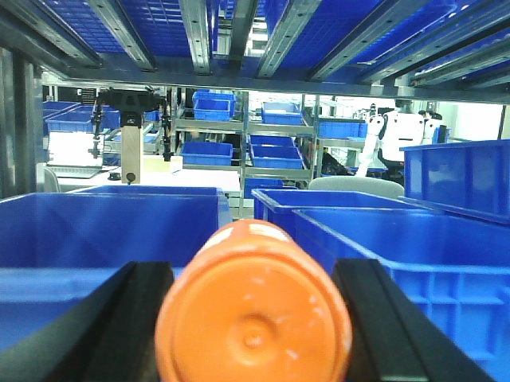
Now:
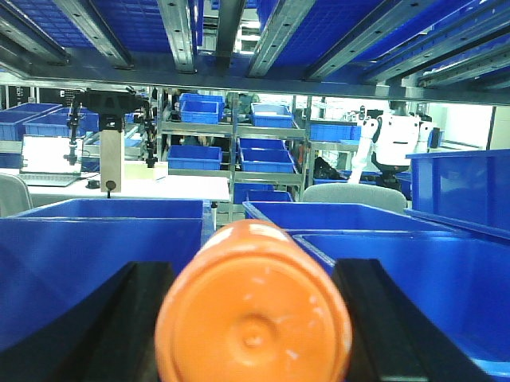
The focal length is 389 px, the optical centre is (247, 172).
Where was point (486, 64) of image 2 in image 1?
[465, 67]
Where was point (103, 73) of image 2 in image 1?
[132, 75]
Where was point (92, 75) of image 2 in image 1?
[122, 76]
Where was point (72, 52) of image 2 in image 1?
[104, 56]
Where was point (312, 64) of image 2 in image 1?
[313, 66]
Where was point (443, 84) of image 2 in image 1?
[431, 84]
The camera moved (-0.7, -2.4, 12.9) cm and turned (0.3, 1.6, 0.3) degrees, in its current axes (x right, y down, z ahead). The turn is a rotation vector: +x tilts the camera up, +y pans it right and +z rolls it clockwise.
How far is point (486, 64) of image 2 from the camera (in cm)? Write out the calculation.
Same point in image 1: (465, 67)
Lens distortion: small
Without the rotation = (465, 67) rotated by (-0.3, -1.6, -0.3) degrees = (450, 70)
Shift in x = 450 − 486 = -36 px
Pixels from centre = 450 − 247 = 203 px
Depth = (focal length × move right − pixels from centre × move ahead) / shift = (389 × (-0.7) − 203 × 12.9) / (-36) = (-272.3 − 2618.7) / (-36) = -2891 / (-36) = 80.3 cm
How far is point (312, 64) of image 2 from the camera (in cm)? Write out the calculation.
Same point in image 1: (313, 66)
Lens distortion: small
Without the rotation = (313, 66) rotated by (-0.3, -1.6, -0.3) degrees = (301, 68)
Shift in x = 301 − 312 = -11 px
Pixels from centre = 301 − 247 = 54 px
Depth = (focal length × move right − pixels from centre × move ahead) / shift = (389 × (-0.7) − 54 × 12.9) / (-11) = (-272.3 − 696.6) / (-11) = -968.9 / (-11) = 88.1 cm
